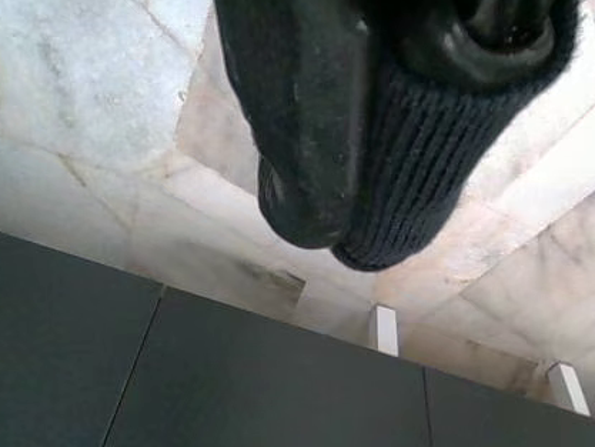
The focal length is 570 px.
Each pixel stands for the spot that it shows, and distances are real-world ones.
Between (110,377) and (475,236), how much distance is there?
23.15 inches

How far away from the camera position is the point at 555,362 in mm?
1036

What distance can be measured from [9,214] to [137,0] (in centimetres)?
41.8

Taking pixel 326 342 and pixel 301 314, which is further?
pixel 301 314

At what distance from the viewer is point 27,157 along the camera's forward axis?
87.4 cm

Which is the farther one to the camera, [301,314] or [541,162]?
[301,314]

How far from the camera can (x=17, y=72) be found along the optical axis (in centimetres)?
80.0

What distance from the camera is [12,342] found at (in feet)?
1.82

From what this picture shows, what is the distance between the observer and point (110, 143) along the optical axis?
85.0cm

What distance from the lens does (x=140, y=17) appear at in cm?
74.5

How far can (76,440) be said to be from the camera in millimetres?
493

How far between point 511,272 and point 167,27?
25.07 inches

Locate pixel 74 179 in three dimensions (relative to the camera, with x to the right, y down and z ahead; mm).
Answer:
(-332, -65, 889)

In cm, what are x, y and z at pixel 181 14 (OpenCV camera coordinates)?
(-14.1, -25.5, 73.7)

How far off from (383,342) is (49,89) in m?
0.60

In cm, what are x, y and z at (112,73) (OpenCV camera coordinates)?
(-24.3, -19.6, 79.0)

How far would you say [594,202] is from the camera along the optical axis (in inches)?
32.95

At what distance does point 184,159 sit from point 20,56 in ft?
0.79

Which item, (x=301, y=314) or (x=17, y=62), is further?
(x=301, y=314)

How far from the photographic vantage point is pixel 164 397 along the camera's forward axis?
564 mm

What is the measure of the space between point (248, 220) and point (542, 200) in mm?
455
